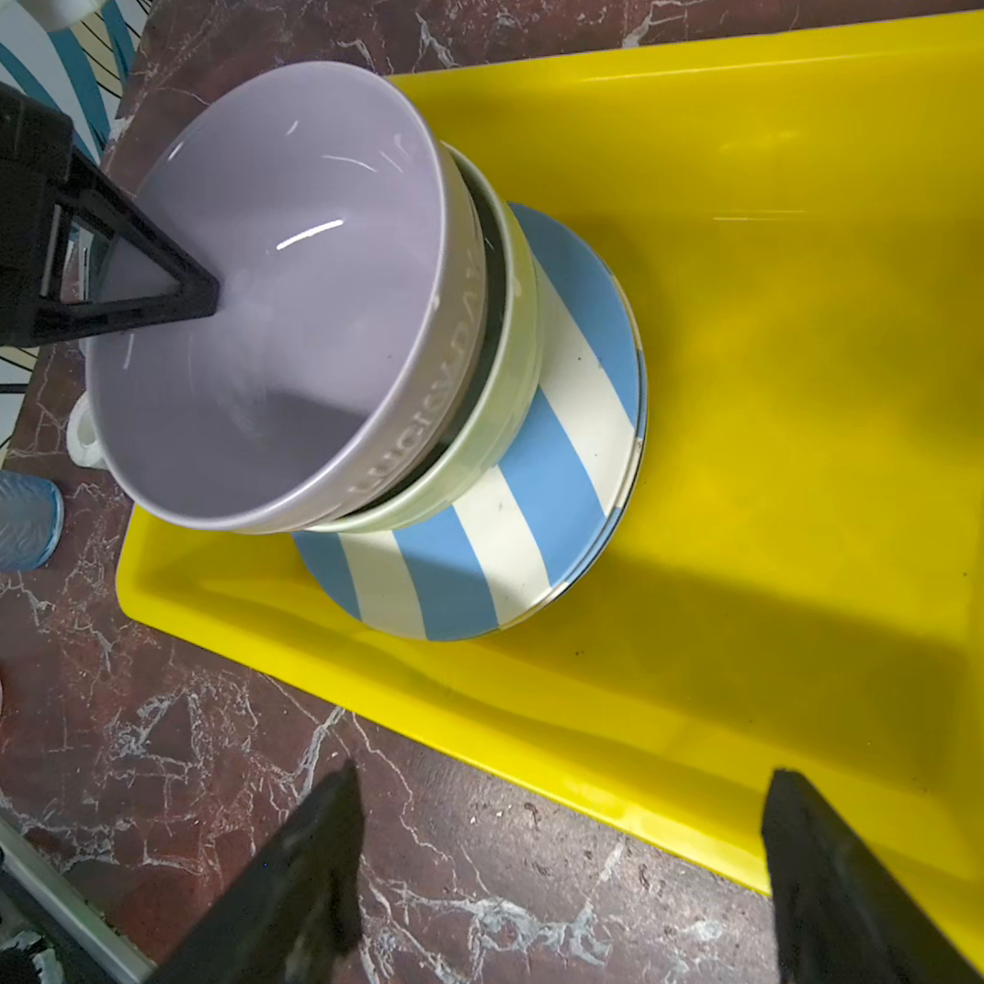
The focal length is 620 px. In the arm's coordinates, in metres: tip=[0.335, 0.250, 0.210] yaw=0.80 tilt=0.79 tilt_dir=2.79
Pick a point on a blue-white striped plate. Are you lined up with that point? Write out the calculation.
Blue-white striped plate: at (446, 579)
Where the gripper would land if it went straight down: (718, 676)
Offset right in the image ≈ -0.115 m
Offset up in the image ≈ 0.039 m
Image right, in the arm's axes = (cos(yaw), sin(yaw)) = (cos(0.80), sin(0.80)) = (0.697, 0.717)
Image up, in the arm's axes = (-sin(yaw), cos(yaw)) = (-0.717, 0.697)
Move = offset right × image right + offset up × image up = -0.115 × (0.697, 0.717) + 0.039 × (-0.717, 0.697) = (-0.108, -0.055) m
Goal = tip + move = (0.335, 0.250) + (-0.108, -0.055) = (0.227, 0.195) m
Length of the move = √((-0.108)² + (-0.055)²) = 0.121 m
Lined up (within 0.02 m)? 0.121 ≥ 0.02, so no
